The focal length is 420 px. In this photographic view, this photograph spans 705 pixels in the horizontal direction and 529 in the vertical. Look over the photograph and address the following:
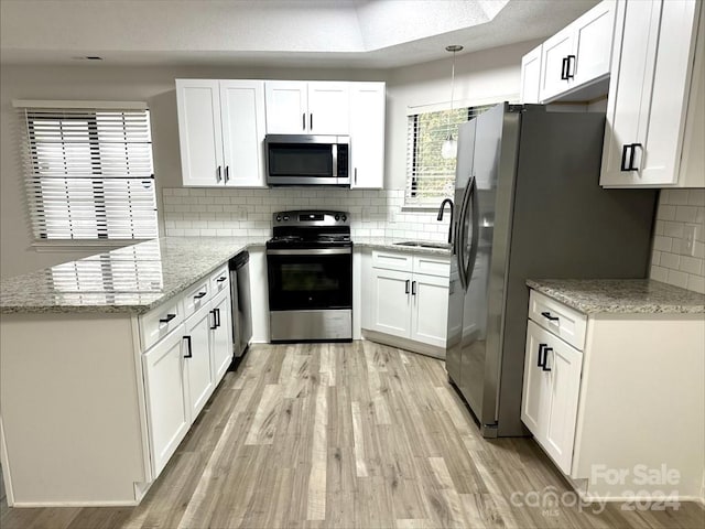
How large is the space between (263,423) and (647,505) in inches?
77.7

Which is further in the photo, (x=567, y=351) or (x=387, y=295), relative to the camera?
(x=387, y=295)

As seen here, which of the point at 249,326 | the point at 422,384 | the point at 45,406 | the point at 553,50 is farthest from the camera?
the point at 249,326

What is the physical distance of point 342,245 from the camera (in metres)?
3.68

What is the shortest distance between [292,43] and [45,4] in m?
1.91

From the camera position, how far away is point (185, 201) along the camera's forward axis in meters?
4.08

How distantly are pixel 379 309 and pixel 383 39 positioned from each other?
223 cm

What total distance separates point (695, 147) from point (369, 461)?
2.00 meters

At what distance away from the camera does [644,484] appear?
188cm

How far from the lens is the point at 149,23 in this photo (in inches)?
131

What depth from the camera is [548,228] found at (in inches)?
84.7

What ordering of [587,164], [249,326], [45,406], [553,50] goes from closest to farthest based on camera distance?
[45,406] → [587,164] → [553,50] → [249,326]

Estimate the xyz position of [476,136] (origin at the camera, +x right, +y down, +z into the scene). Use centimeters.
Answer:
(74, -77, 249)

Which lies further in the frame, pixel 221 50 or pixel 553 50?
pixel 221 50

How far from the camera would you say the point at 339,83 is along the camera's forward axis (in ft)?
11.8

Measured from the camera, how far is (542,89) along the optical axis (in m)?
2.60

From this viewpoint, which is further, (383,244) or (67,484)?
(383,244)

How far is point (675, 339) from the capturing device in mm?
1739

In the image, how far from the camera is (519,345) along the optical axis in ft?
7.49

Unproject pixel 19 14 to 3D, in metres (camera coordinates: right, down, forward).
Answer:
(-2.59, -1.94, 3.23)

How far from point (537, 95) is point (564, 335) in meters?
1.63

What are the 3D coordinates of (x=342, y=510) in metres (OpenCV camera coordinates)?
(-0.05, 1.08, 1.83)

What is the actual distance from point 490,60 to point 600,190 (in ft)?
6.21
